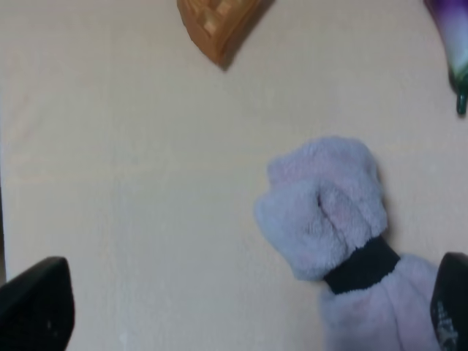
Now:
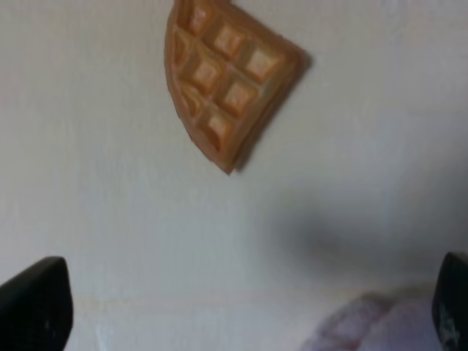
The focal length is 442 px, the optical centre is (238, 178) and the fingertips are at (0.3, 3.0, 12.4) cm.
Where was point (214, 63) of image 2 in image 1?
out of view
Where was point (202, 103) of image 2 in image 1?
[200, 7]
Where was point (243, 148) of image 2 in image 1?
[228, 45]
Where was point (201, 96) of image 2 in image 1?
[199, 2]
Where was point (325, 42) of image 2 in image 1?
out of view
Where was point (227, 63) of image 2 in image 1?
out of view
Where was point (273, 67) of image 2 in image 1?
out of view
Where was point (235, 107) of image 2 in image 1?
[222, 11]
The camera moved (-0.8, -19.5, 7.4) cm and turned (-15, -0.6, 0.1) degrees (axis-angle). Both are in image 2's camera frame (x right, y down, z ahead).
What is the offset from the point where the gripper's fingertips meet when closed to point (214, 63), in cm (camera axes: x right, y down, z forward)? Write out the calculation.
Same point in image 1: out of view, so can't triangulate
Depth by eye ~ 25.4 cm
Right of the camera = (x - centre x) * depth / focal length = (214 - 238) * 25.4 / 442 = -1.4 cm
Down from the camera = (y - centre y) * depth / focal length = (63 - 178) * 25.4 / 442 = -6.6 cm
From the fingertips = (right, down, depth) - fingertips = (-1.4, -6.6, 25.4) - (0.3, 3.0, 12.4) = (-1.7, -9.6, 13.0) cm
Would the fingertips close on that exact spot? no
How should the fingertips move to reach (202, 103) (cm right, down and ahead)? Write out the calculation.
Same point in image 1: (200, 7)
Lens distortion: small
With the camera's turn undone = (200, 7) rotated by (15, 0.6, -0.1) degrees = (199, -145)
Shift in y = -145 - 103 = -248 px
Pixels from centre = -145 - 178 = -323 px
Depth = (focal length * move down - pixels from centre * move ahead) / shift = (442 * (-19.5) - (-323) * 7.4) / (-248) = (-8619 - (-2390.2)) / (-248) = -6228.8 / (-248) = 25.1 cm
Right of the camera = (x - centre x) * depth / focal length = (202 - 238) * 25.1 / 442 = -2.0 cm
Down from the camera = (y - centre y) * depth / focal length = (103 - 178) * 25.1 / 442 = -4.3 cm
From the fingertips = (right, down, depth) - fingertips = (-2.0, -4.3, 25.1) - (0.3, 3.0, 12.4) = (-2.3, -7.3, 12.7) cm
Would the fingertips close on that exact spot? no
